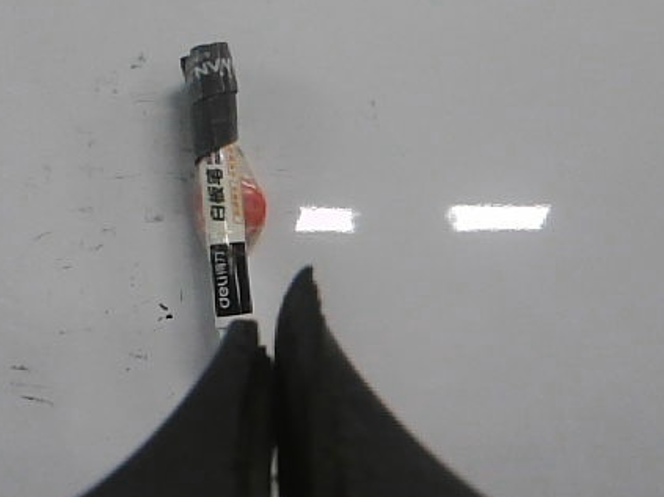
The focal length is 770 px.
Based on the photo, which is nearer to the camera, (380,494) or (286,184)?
(380,494)

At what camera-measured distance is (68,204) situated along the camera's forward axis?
0.311 metres

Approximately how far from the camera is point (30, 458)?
30.9 cm

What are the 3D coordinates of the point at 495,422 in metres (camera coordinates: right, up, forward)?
(0.068, -0.072, 0.333)

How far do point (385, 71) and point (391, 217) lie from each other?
0.207 ft

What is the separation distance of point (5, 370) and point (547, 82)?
25.8 cm

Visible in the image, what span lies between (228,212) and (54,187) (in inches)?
3.05

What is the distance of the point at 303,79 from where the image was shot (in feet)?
1.067

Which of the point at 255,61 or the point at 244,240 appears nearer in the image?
the point at 244,240

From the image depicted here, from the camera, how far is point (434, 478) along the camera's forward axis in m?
0.078

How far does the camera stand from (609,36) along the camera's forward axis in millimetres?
344

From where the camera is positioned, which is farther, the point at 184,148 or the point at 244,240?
the point at 184,148

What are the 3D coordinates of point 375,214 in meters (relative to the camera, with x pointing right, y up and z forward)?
(0.019, 0.015, 0.329)

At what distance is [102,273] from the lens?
1.026ft

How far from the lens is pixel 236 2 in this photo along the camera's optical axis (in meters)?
0.322

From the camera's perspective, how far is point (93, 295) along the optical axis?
312 mm

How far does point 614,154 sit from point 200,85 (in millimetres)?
181

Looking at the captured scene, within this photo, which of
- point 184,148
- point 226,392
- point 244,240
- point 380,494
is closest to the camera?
point 380,494

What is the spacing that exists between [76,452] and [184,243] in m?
0.094

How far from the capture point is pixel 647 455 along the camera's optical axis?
341 mm

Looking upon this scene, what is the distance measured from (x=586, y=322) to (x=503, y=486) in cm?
7.7

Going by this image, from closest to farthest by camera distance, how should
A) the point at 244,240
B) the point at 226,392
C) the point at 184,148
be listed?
the point at 226,392, the point at 244,240, the point at 184,148

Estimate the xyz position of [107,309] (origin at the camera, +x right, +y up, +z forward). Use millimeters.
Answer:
(-92, -25, 313)
